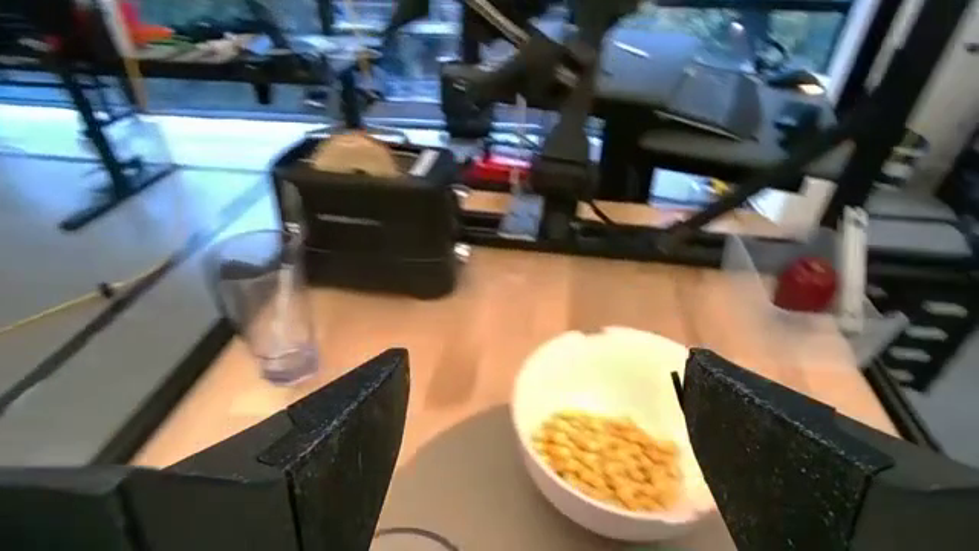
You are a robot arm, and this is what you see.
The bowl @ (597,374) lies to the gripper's right.
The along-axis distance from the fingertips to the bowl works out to 31.1 centimetres.
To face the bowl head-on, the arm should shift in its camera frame down.
